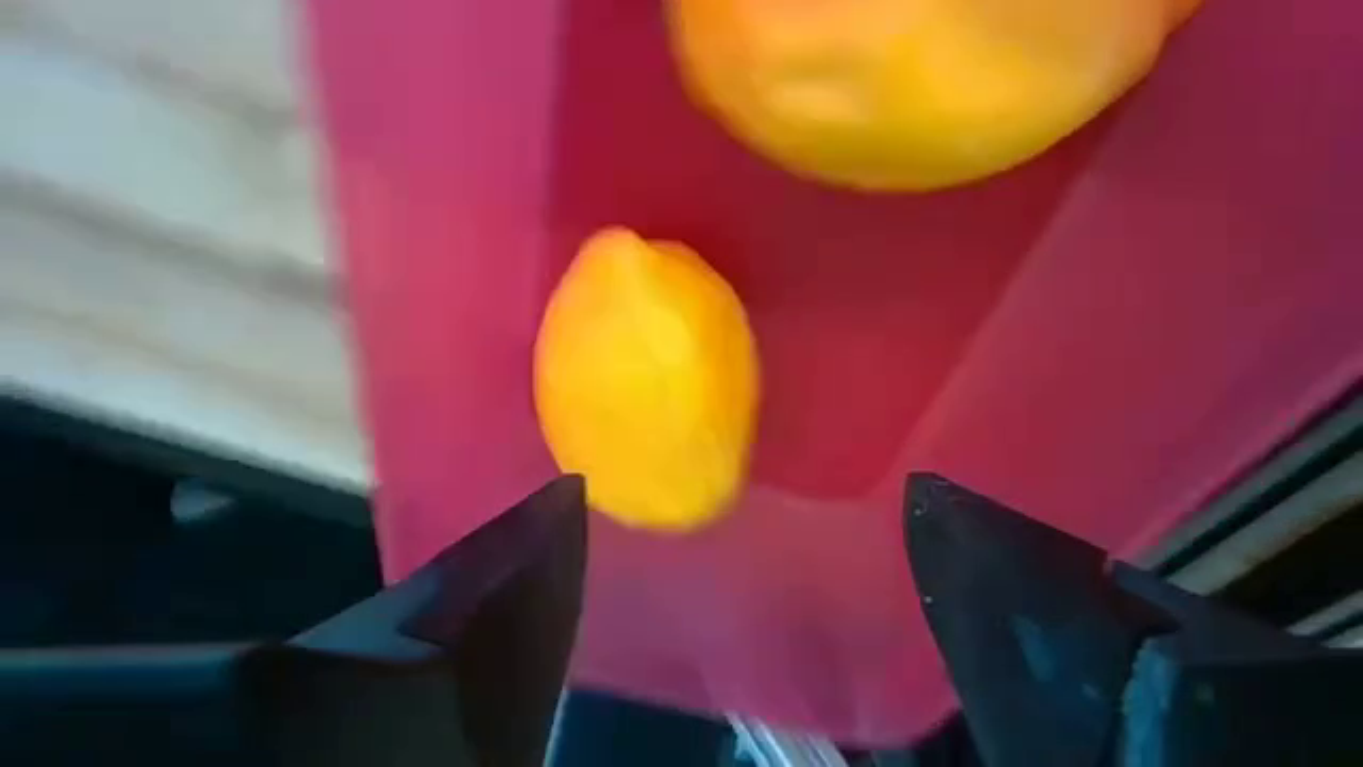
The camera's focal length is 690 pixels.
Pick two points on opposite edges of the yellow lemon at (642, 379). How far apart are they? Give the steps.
True size ≈ 4.5 cm
Edges: (535, 361), (757, 399)
Size in pixels = √((757 − 535)² + (399 − 361)²) = 225 px
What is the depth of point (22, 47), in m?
0.153
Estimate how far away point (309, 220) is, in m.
0.173
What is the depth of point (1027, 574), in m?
0.073
